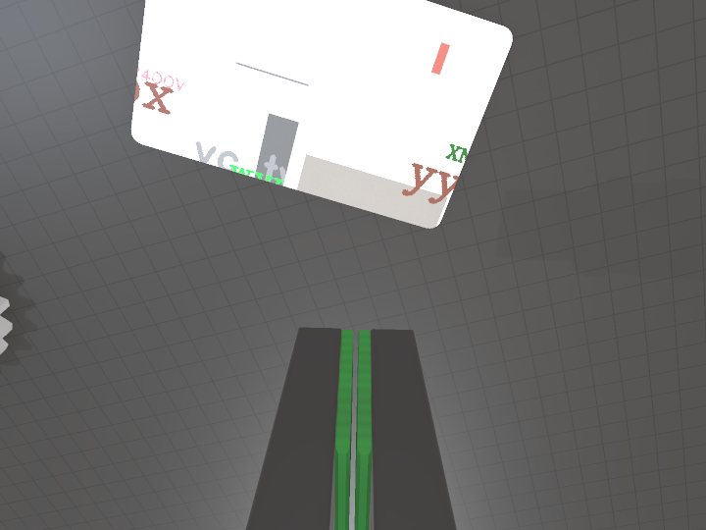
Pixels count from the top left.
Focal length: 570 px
Q: Depth of the card @ (322, 94) from the viewer?
A: 0.143 m
Q: Tell me the distance from the viewpoint to the spot at pixel (216, 449).
A: 0.201 m
Q: Measure the straight-line distance from the spot at pixel (216, 449) to the card @ (322, 94).
A: 0.129 m
Q: Of the spot at pixel (118, 508) and the spot at pixel (330, 266), which lies nearer to the camera?
A: the spot at pixel (330, 266)
Q: What depth would a depth sensor at the camera report for the spot at pixel (665, 244)?
A: 0.158 m
Q: What's the length of the vector from the spot at pixel (643, 256) to the spot at pixel (336, 250)?
A: 0.086 m
Q: Need depth of the spot at pixel (554, 270) from the camera.
A: 0.163 m
Q: What's the depth to the spot at pixel (336, 250)?
A: 0.163 m
